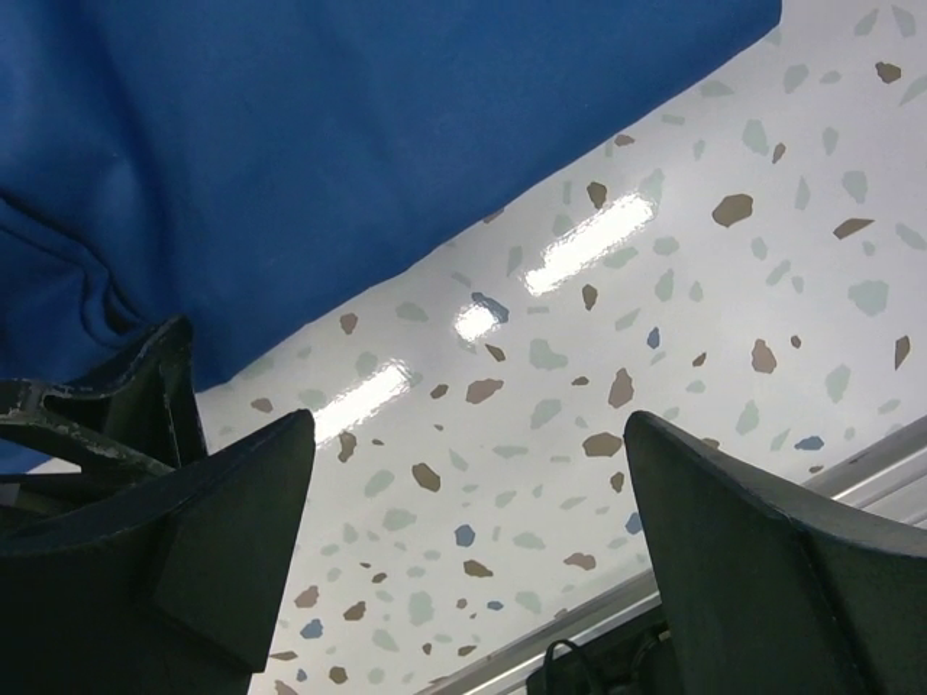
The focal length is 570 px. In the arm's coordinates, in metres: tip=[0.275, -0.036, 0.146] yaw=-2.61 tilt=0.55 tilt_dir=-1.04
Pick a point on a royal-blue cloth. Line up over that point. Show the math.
Royal-blue cloth: pixel (226, 162)
Spot straight below the gripper: (473, 303)
Error right in the image ≈ -0.104 m
Error up in the image ≈ 0.066 m
Image right, in the arm's axes = (cos(yaw), sin(yaw)) = (cos(-2.61), sin(-2.61)) = (-0.862, -0.507)
Image up, in the arm's axes = (-sin(yaw), cos(yaw)) = (0.507, -0.862)
Move = error right × image right + error up × image up = -0.104 × (-0.862, -0.507) + 0.066 × (0.507, -0.862) = (0.123, -0.004) m
Target = tip + move = (0.275, -0.036) + (0.123, -0.004) = (0.398, -0.040) m
Length of the move = √(0.123² + (-0.004)²) = 0.123 m
Lined up to begin with (within 0.02 m)? 0.123 ≥ 0.02, so no
